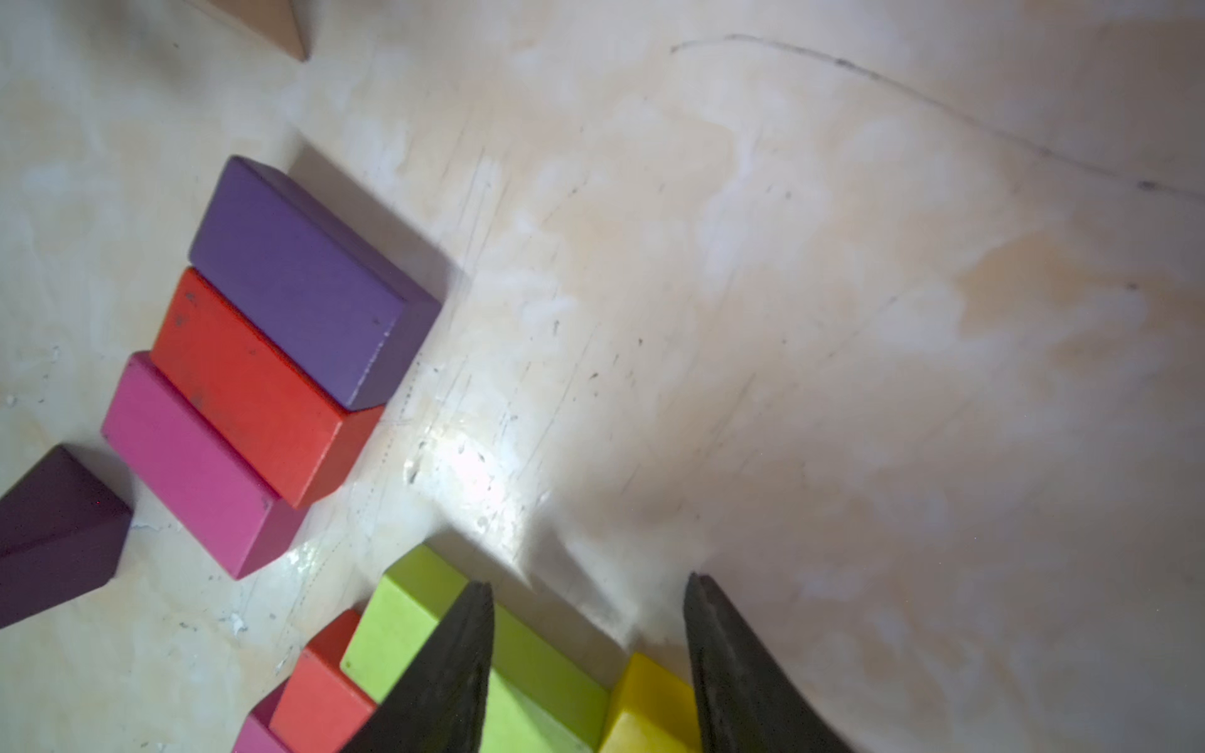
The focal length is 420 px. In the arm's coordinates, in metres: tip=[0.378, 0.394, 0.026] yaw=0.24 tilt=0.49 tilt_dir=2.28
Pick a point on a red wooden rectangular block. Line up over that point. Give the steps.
Red wooden rectangular block: pixel (299, 437)
Going straight down, the gripper lands at: (604, 568)
Offset right in the image ~ -0.075 m
Offset up in the image ~ 0.032 m
Image right, in the arm's axes = (cos(yaw), sin(yaw)) = (cos(0.24), sin(0.24)) = (0.971, 0.238)
Image up, in the arm's axes = (-sin(yaw), cos(yaw)) = (-0.238, 0.971)
Move = offset right * image right + offset up * image up = -0.075 * (0.971, 0.238) + 0.032 * (-0.238, 0.971) = (-0.080, 0.013) m
Goal = tip + move = (0.378, 0.394) + (-0.080, 0.013) = (0.298, 0.407) m
Length of the move = sqrt((-0.080)**2 + 0.013**2) = 0.081 m
Already lined up (within 0.02 m)? 0.081 >= 0.02, so no
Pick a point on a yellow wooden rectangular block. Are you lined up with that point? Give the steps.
Yellow wooden rectangular block: pixel (650, 715)
Going straight down, the gripper lands at: (604, 568)
Offset right in the image ~ 0.014 m
Offset up in the image ~ -0.024 m
Image right, in the arm's axes = (cos(yaw), sin(yaw)) = (cos(0.24), sin(0.24)) = (0.971, 0.238)
Image up, in the arm's axes = (-sin(yaw), cos(yaw)) = (-0.238, 0.971)
Move = offset right * image right + offset up * image up = 0.014 * (0.971, 0.238) + (-0.024) * (-0.238, 0.971) = (0.019, -0.020) m
Goal = tip + move = (0.378, 0.394) + (0.019, -0.020) = (0.397, 0.374) m
Length of the move = sqrt(0.019**2 + (-0.020)**2) = 0.028 m
Lined up (within 0.02 m)? 0.028 >= 0.02, so no
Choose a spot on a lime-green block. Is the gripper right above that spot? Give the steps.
Lime-green block: pixel (546, 710)
Going straight down, the gripper lands at: (604, 568)
Offset right in the image ~ -0.012 m
Offset up in the image ~ -0.027 m
Image right, in the arm's axes = (cos(yaw), sin(yaw)) = (cos(0.24), sin(0.24)) = (0.971, 0.238)
Image up, in the arm's axes = (-sin(yaw), cos(yaw)) = (-0.238, 0.971)
Move = offset right * image right + offset up * image up = -0.012 * (0.971, 0.238) + (-0.027) * (-0.238, 0.971) = (-0.005, -0.029) m
Goal = tip + move = (0.378, 0.394) + (-0.005, -0.029) = (0.373, 0.365) m
Length of the move = sqrt((-0.005)**2 + (-0.029)**2) = 0.029 m
Lined up (within 0.02 m)? 0.029 >= 0.02, so no
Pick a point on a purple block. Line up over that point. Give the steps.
Purple block: pixel (341, 309)
Going straight down, the gripper lands at: (604, 568)
Offset right in the image ~ -0.063 m
Offset up in the image ~ 0.062 m
Image right, in the arm's axes = (cos(yaw), sin(yaw)) = (cos(0.24), sin(0.24)) = (0.971, 0.238)
Image up, in the arm's axes = (-sin(yaw), cos(yaw)) = (-0.238, 0.971)
Move = offset right * image right + offset up * image up = -0.063 * (0.971, 0.238) + 0.062 * (-0.238, 0.971) = (-0.076, 0.045) m
Goal = tip + move = (0.378, 0.394) + (-0.076, 0.045) = (0.302, 0.439) m
Length of the move = sqrt((-0.076)**2 + 0.045**2) = 0.088 m
Already lined up (within 0.02 m)? 0.088 >= 0.02, so no
